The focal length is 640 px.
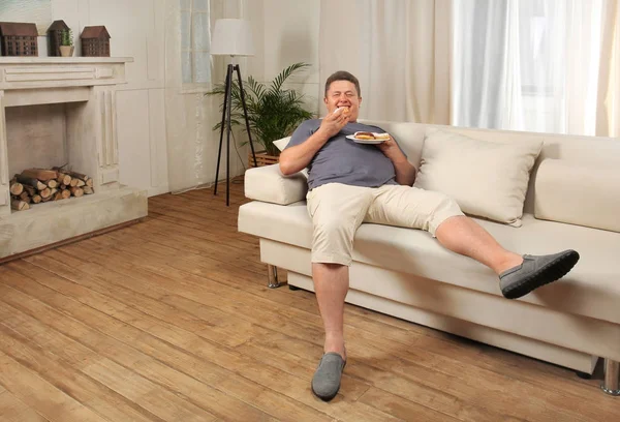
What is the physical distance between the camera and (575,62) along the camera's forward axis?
158 inches

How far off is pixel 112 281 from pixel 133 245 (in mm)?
608

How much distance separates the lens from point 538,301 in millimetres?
2189

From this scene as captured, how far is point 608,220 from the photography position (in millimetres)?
2535

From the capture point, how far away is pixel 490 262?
7.28 ft

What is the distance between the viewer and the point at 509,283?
6.86ft

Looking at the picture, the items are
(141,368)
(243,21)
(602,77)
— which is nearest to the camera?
(141,368)

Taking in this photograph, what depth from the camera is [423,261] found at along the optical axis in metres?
2.44

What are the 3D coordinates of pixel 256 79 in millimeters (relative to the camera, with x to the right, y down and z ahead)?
(-478, -1183, 5738)

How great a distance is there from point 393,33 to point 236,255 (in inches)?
87.0

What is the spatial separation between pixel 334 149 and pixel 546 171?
0.92 metres

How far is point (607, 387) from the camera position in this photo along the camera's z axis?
217 centimetres

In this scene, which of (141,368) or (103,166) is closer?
(141,368)

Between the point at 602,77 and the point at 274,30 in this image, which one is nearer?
the point at 602,77

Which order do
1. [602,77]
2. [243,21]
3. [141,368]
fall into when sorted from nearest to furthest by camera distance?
[141,368]
[602,77]
[243,21]

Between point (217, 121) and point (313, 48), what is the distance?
3.38ft

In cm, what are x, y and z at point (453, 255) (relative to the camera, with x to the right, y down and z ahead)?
(53, 17, 236)

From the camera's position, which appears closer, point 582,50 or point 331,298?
point 331,298

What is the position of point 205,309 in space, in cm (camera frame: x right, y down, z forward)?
(-48, 45, 290)

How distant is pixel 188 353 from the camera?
97.6 inches

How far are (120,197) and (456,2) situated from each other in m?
2.65

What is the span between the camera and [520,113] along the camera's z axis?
4.34m

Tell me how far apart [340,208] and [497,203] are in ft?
2.21
